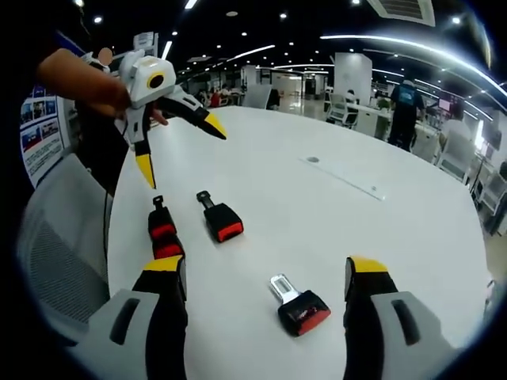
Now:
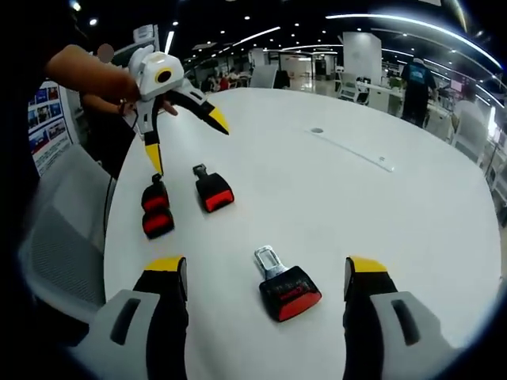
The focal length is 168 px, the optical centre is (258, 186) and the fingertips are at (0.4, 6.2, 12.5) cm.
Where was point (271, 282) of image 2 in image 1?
[287, 305]
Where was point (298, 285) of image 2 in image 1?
[310, 305]
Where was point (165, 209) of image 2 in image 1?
[174, 237]
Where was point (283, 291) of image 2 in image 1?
[298, 311]
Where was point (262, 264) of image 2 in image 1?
[278, 291]
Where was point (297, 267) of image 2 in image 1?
[309, 291]
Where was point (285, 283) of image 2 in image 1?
[299, 305]
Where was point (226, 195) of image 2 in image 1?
[236, 226]
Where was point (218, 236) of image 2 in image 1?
[231, 266]
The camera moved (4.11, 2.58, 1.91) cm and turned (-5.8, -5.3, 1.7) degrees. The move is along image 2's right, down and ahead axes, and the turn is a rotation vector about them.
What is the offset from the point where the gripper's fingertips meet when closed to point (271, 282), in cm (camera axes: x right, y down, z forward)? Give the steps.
In image 1: (287, 305)
Lens distortion: too large to triangulate
Estimated depth ≈ 14.4 cm
Right of the camera ≈ 1.3 cm
Down from the camera ≈ 9.4 cm
From the fingertips = (right, down, depth) − fingertips = (1.3, 9.4, 14.4) − (0.4, 6.2, 12.5) = (0.9, 3.2, 1.9) cm
Would closing now pinch that exact spot? no
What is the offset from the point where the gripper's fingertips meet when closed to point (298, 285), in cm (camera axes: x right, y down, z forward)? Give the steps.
In image 1: (310, 305)
Lens distortion: too large to triangulate
Estimated depth ≈ 13.4 cm
Right of the camera ≈ 3.7 cm
Down from the camera ≈ 9.3 cm
From the fingertips = (right, down, depth) − fingertips = (3.7, 9.3, 13.4) − (0.4, 6.2, 12.5) = (3.3, 3.1, 0.9) cm
Would closing now pinch that exact spot? no
